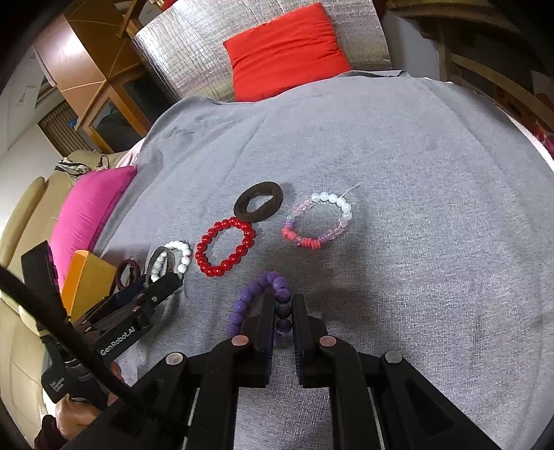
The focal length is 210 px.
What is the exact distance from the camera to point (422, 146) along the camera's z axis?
6.84 inches

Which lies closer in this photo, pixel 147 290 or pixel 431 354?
pixel 431 354

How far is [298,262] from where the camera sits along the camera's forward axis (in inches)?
6.27

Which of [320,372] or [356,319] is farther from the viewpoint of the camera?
[356,319]

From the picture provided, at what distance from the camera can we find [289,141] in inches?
10.32

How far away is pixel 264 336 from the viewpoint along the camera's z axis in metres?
0.077

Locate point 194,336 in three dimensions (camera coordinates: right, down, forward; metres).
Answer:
(-0.072, 0.077, 0.157)

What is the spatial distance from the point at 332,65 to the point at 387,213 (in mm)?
599

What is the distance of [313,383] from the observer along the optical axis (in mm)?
62

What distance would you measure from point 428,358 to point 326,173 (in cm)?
18.0

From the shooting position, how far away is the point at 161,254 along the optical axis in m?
0.232

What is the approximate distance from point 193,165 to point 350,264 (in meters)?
0.348

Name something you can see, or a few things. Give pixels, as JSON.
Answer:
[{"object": "red bead bracelet", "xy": [225, 248]}, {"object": "pink-and-clear bead bracelet", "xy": [319, 222]}, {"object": "dark brown hair band", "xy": [258, 201]}, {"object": "orange box", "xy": [88, 277]}, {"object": "purple bead bracelet", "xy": [242, 305]}]

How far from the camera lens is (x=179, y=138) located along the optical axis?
46.3cm

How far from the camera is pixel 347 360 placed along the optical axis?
62 millimetres

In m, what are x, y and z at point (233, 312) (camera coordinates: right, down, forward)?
(-0.037, 0.052, 0.156)

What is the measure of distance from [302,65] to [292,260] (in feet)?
2.094

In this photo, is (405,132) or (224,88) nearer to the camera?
(405,132)
